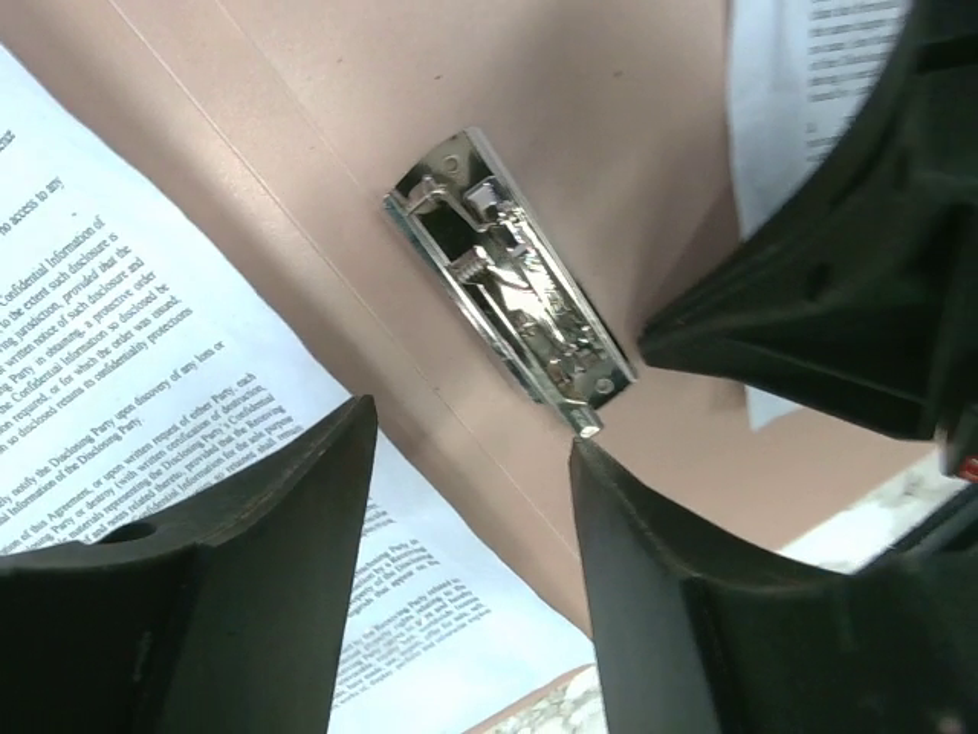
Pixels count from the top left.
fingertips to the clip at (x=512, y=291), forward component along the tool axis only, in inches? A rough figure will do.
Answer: 2 inches
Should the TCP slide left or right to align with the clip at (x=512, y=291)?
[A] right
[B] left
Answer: A
